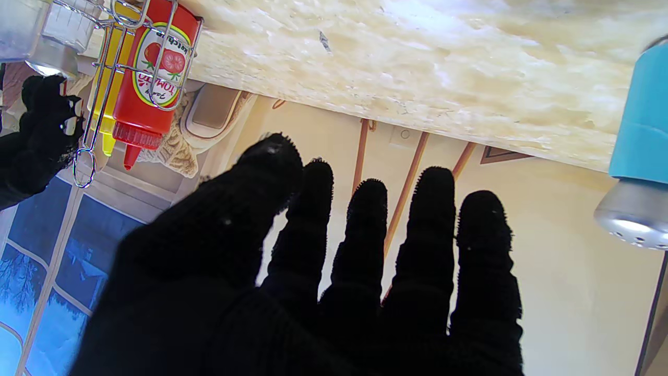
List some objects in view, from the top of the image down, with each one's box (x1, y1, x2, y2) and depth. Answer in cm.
1. red ketchup bottle: [113, 0, 198, 170], 26.2 cm
2. glass shaker: [27, 0, 103, 79], 22.7 cm

